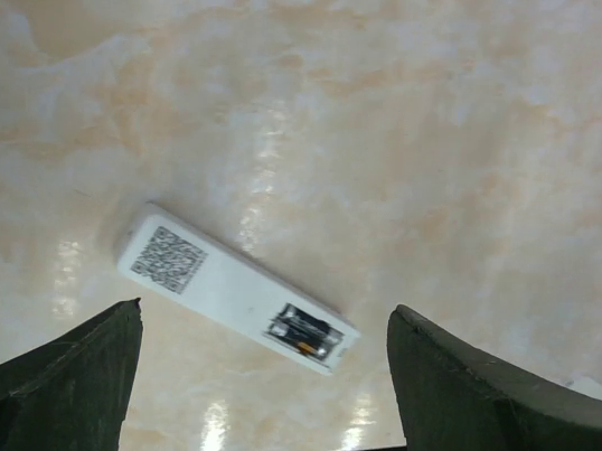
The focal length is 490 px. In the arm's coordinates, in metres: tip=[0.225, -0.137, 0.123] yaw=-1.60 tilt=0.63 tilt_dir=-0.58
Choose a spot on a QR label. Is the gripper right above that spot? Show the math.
QR label: at (170, 260)
Going straight down, the gripper lands at: (191, 234)
Offset right in the picture: about -0.011 m
Offset up in the picture: about -0.011 m
Picture right, in the arm's axes = (cos(yaw), sin(yaw)) = (cos(-1.60), sin(-1.60)) = (-0.029, -1.000)
Picture up, in the arm's axes = (-sin(yaw), cos(yaw)) = (1.000, -0.029)
Move = offset right * picture right + offset up * picture up = -0.011 * (-0.029, -1.000) + (-0.011) * (1.000, -0.029) = (-0.011, 0.011) m
Goal = tip + move = (0.225, -0.137) + (-0.011, 0.011) = (0.214, -0.126) m
Length of the move = sqrt((-0.011)^2 + 0.011^2) = 0.016 m
Lined up (within 0.02 m)? 0.016 < 0.02, so yes
